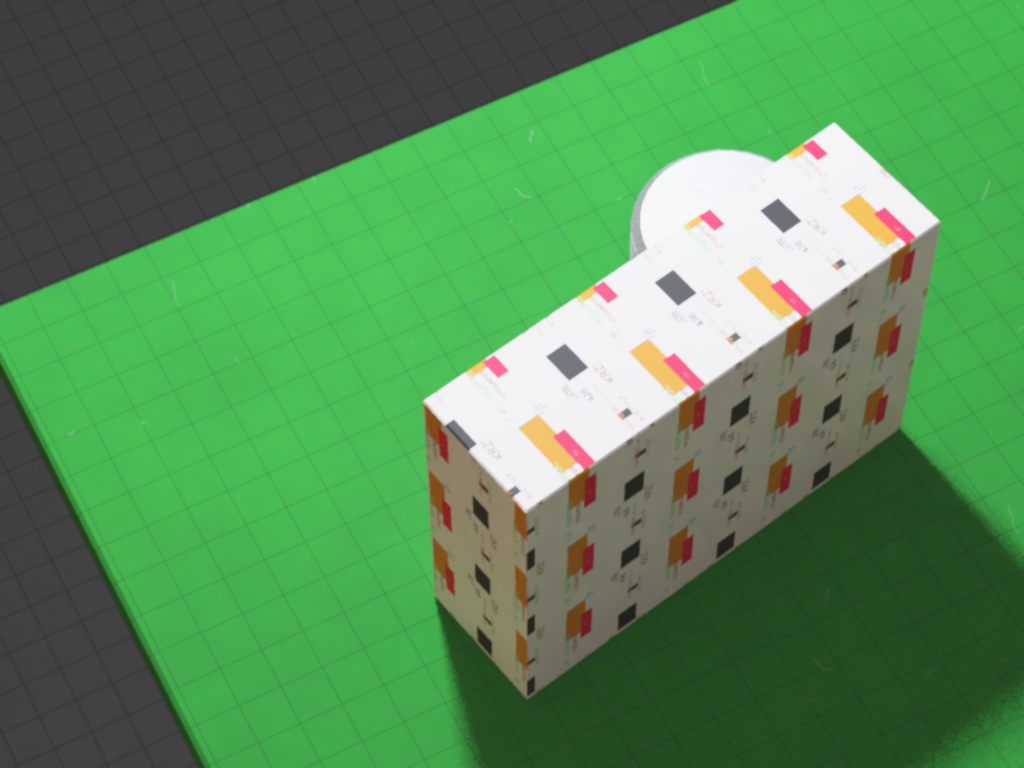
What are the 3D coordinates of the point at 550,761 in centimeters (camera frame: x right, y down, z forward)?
(1.6, 15.5, 126.0)

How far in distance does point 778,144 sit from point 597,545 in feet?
0.962

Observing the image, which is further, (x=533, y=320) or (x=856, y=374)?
(x=533, y=320)

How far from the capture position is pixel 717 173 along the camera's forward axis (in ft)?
4.507

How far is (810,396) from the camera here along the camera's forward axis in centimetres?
124.7

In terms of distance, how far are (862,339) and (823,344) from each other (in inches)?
1.18

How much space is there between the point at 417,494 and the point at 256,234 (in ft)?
0.514

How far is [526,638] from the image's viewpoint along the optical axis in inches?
48.33

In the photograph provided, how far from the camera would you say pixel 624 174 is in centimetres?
141.7

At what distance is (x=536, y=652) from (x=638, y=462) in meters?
0.111

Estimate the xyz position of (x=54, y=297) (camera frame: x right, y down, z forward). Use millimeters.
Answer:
(-206, -39, 1383)

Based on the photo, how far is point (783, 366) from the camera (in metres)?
1.206

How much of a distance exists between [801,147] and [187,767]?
110.9 cm

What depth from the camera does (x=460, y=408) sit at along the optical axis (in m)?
1.165

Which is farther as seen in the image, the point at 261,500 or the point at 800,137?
the point at 800,137

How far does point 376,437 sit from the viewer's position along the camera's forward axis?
134.3 centimetres

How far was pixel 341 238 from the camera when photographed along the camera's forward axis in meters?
1.399

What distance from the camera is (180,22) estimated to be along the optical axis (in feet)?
8.451

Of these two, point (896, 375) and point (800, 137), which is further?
point (800, 137)

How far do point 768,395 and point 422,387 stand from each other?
0.199 m

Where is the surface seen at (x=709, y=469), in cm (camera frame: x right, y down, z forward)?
(7.9, 3.4, 123.0)
